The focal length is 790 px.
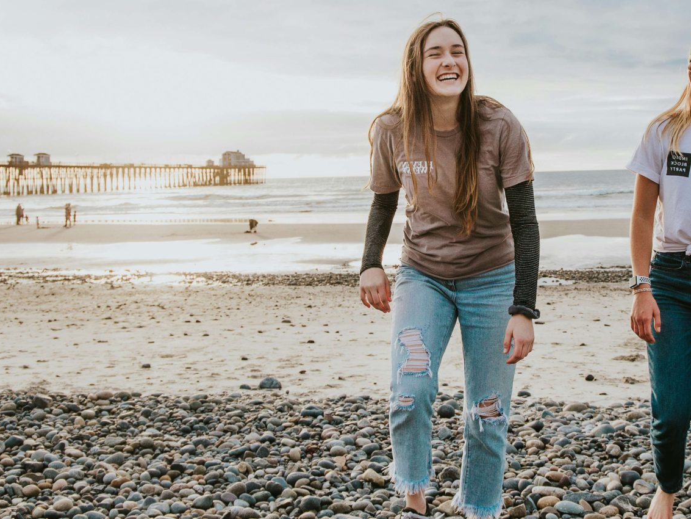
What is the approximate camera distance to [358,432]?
481 centimetres

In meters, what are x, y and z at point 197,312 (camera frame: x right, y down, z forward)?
(-1.93, 0.69, 10.46)

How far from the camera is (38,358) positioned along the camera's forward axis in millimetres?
7639

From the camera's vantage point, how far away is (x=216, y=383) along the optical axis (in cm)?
644

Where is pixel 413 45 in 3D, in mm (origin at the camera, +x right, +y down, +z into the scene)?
(255, -803, 2945)

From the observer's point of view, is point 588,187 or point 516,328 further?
point 588,187

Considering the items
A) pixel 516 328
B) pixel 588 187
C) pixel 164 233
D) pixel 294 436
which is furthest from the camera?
pixel 588 187

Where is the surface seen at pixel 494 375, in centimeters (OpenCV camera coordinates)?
(56, 44, 292)

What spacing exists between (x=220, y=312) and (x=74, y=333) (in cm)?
192

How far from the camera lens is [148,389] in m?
6.26

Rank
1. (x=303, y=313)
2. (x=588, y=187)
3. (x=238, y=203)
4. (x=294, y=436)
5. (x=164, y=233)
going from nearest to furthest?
1. (x=294, y=436)
2. (x=303, y=313)
3. (x=164, y=233)
4. (x=238, y=203)
5. (x=588, y=187)

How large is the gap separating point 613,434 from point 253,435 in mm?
2149

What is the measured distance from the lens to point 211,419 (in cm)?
524

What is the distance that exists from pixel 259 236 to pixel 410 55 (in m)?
22.5

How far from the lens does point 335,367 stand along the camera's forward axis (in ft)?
22.8

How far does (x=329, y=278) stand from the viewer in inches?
548

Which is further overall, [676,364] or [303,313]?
[303,313]

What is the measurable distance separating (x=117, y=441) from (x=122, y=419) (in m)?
0.46

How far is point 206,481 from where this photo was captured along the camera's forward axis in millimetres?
4131

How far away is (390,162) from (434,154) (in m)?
0.23

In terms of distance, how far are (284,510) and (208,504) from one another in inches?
14.8

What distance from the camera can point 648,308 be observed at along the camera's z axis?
9.27 feet

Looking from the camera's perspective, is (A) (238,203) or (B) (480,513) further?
(A) (238,203)
